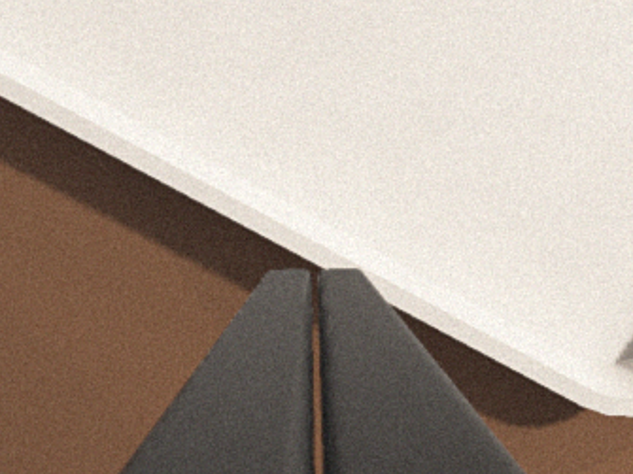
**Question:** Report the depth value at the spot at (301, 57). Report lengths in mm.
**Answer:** 260 mm

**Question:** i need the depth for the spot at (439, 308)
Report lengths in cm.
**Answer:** 26.3 cm

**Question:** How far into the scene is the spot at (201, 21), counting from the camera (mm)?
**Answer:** 257 mm

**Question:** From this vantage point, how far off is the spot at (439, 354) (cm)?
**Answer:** 29.4 cm

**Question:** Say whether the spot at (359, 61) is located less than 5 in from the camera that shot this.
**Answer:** no

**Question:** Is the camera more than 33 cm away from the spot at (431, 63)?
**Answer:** no

